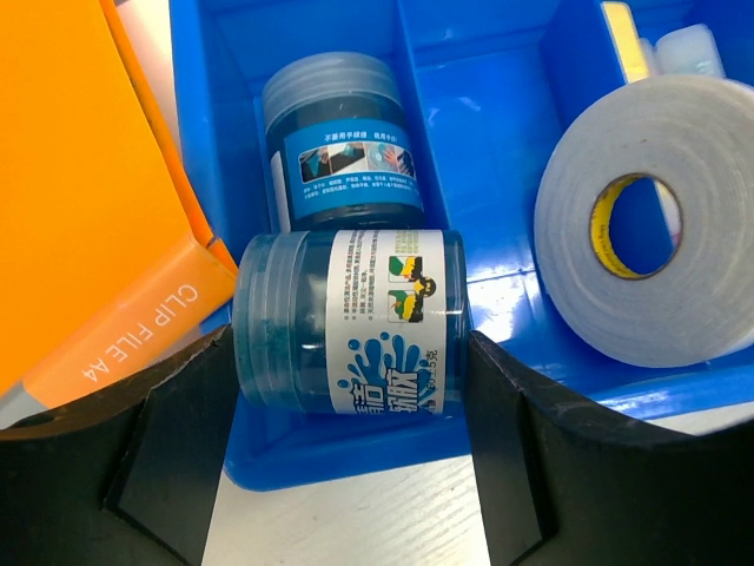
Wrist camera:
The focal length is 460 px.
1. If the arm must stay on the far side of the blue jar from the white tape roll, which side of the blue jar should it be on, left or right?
left
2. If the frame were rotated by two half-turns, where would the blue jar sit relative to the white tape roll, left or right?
left
